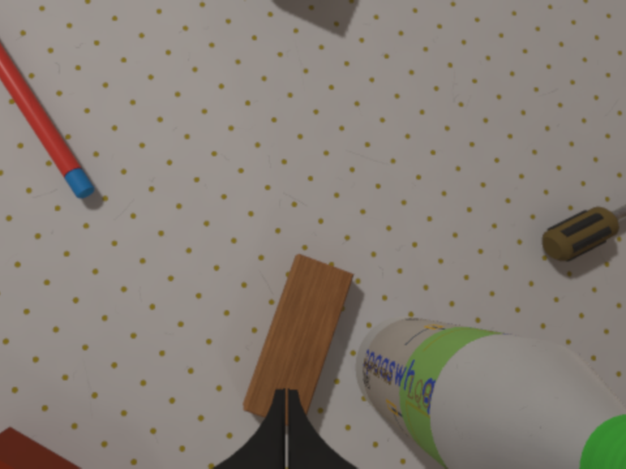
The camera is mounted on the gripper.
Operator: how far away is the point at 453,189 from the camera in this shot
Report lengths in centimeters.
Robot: ~29.8 cm
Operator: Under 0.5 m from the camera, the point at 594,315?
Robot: Yes
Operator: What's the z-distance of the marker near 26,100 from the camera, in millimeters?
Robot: ~245 mm
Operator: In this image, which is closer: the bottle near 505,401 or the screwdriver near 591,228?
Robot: The bottle
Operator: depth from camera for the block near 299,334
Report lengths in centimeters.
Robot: ~25.3 cm
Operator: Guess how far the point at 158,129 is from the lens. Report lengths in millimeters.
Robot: ~267 mm
